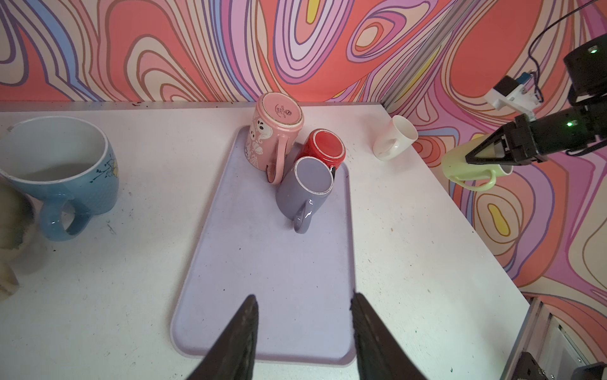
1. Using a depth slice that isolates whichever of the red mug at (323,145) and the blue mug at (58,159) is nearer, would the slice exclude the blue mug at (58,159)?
no
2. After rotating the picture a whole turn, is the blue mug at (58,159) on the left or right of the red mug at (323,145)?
left
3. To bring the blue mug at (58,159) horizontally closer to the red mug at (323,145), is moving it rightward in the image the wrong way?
no
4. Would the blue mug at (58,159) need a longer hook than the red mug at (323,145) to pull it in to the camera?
no
